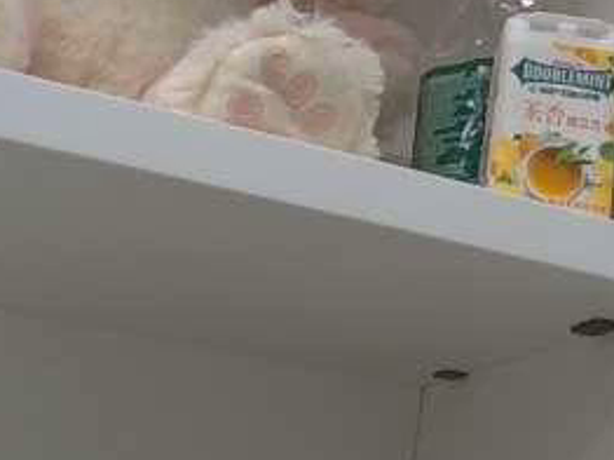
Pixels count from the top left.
in the picture how much farther away point x=408, y=350 is than point x=190, y=125
No need to be exact. Spell it out.
Answer:
sixteen centimetres
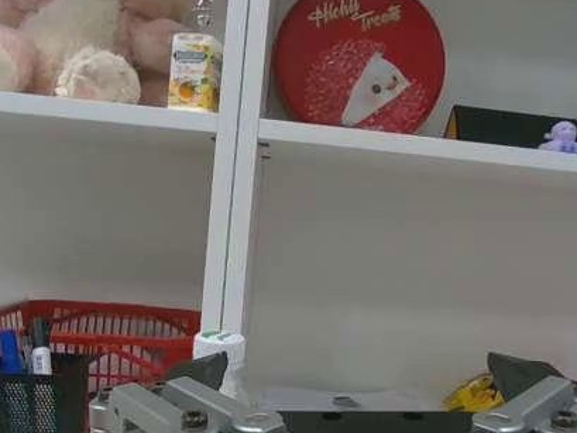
in the picture how much farther away point x=282, y=334 is than point x=226, y=78
No need to be exact. Spell it out.
Answer:
twenty-five centimetres
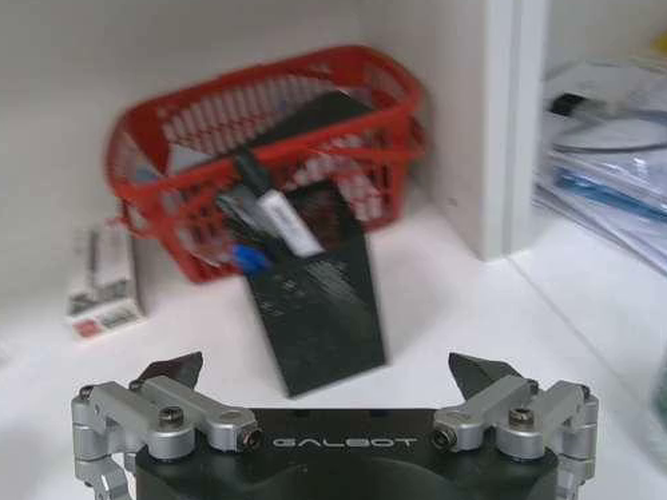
in the picture how much farther away point x=159, y=42 is than point x=191, y=201
No need to be exact. Spell it out.
Answer:
ten centimetres
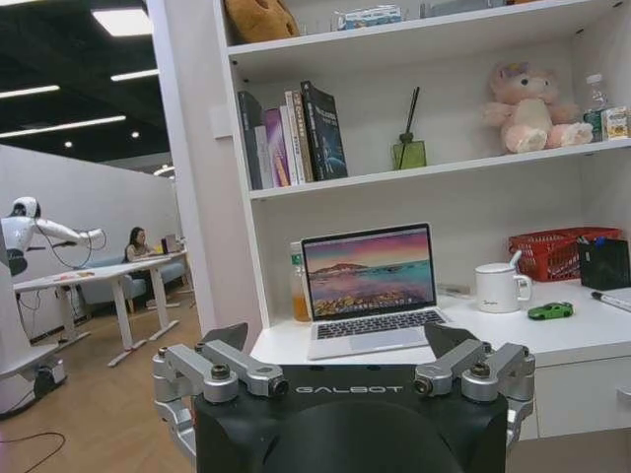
in the picture how much farther away point x=544, y=46 is than the laptop @ x=371, y=286
No need to be exact. Spell it out.
Answer:
twenty-one centimetres
